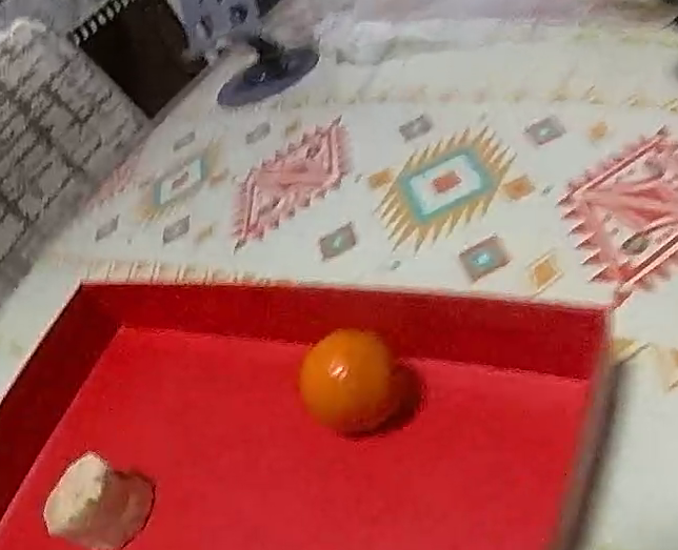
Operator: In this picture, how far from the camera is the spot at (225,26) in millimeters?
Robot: around 413 mm
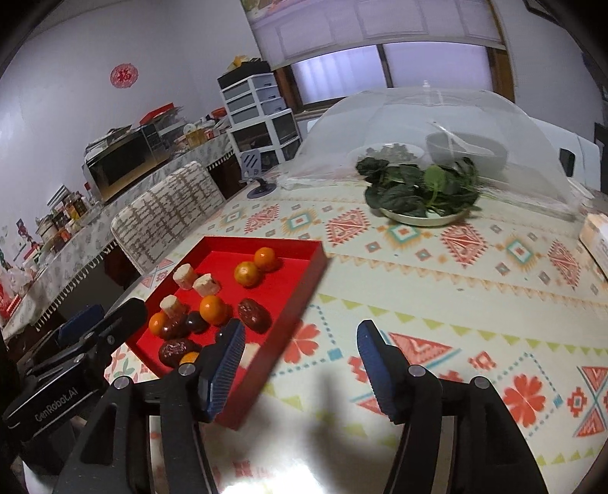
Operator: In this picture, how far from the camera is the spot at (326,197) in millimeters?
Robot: around 461 mm
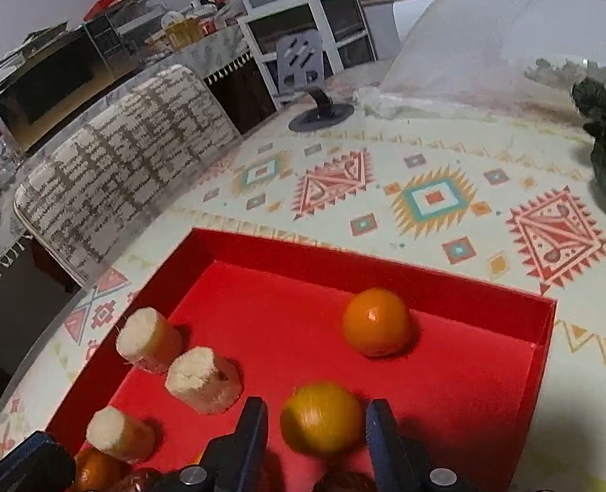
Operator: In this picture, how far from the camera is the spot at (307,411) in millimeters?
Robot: around 120 mm
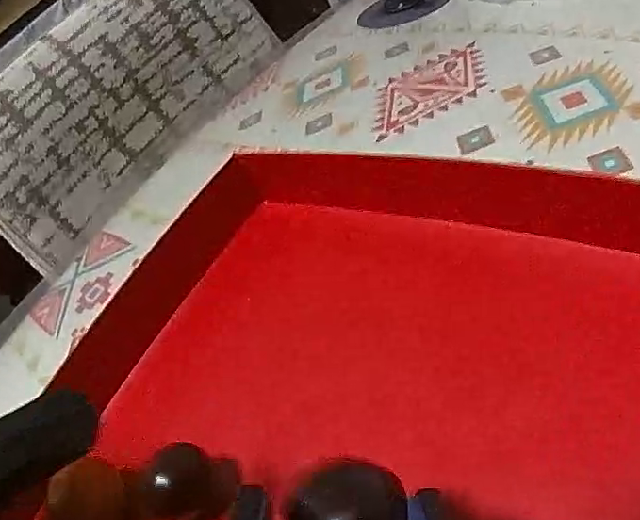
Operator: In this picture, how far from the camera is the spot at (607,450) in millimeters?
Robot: around 141 mm
